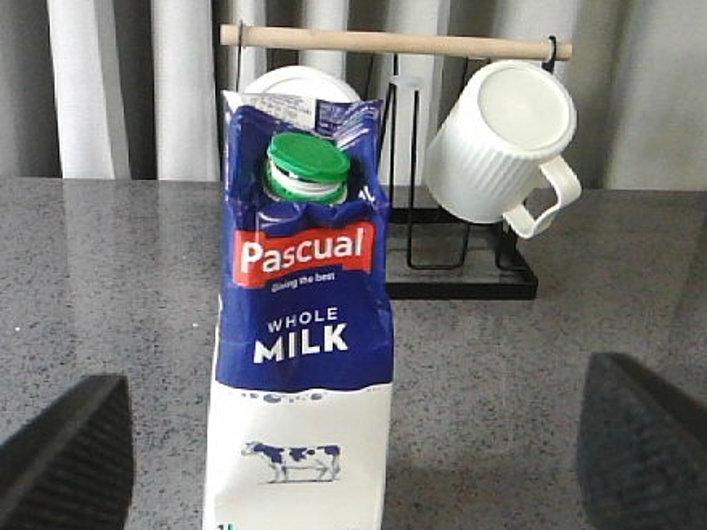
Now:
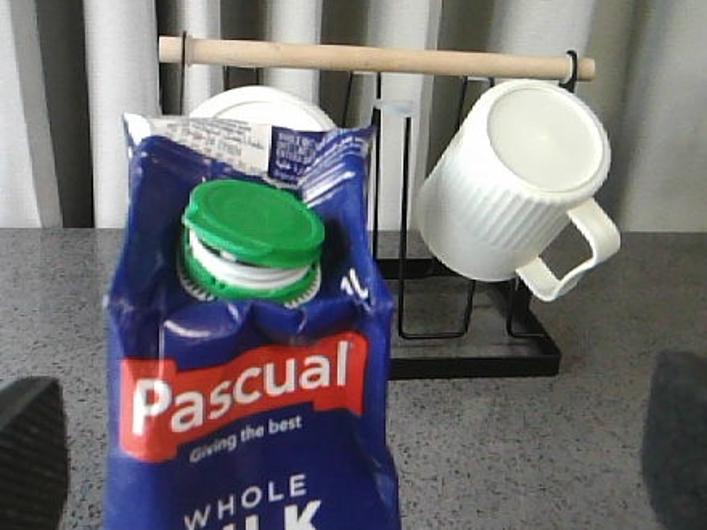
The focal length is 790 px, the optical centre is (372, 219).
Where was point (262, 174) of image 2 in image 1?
[311, 130]
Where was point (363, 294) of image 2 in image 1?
[372, 199]
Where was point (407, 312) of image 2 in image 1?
[416, 250]
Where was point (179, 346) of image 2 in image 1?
[266, 225]
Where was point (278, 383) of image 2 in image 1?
[321, 251]
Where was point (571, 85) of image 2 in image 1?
[550, 65]
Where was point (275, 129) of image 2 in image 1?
[318, 101]
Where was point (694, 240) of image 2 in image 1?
[668, 198]
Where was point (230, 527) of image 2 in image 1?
[293, 334]
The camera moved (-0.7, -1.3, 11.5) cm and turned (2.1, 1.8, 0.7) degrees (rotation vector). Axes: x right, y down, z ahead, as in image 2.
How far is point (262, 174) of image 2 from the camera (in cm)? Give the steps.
Same point in image 1: (311, 130)
Lens distortion: small
Without the rotation = (311, 130) rotated by (-2.1, -1.8, -0.7) degrees = (285, 160)
Disparity in x = 285 - 262 = 23 px
Pixels from centre = 285 - 372 = -87 px
Depth = (focal length * move right - pixels from centre * move ahead) / disparity = (790 * (-0.7) - (-87) * 11.5) / 23 = (-553 - (-1000.5)) / 23 = 447.5 / 23 = 19.5 cm
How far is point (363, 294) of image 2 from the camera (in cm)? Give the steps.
Same point in image 1: (372, 199)
Lens distortion: small
Without the rotation = (372, 199) rotated by (-2.1, -1.8, -0.7) degrees = (347, 228)
Disparity in y = 228 - 294 = -66 px
Pixels from centre = 228 - 219 = 9 px
Depth = (focal length * move down - pixels from centre * move ahead) / disparity = (790 * (-1.3) - 9 * 11.5) / (-66) = (-1027 - 103.5) / (-66) = -1130.5 / (-66) = 17.1 cm
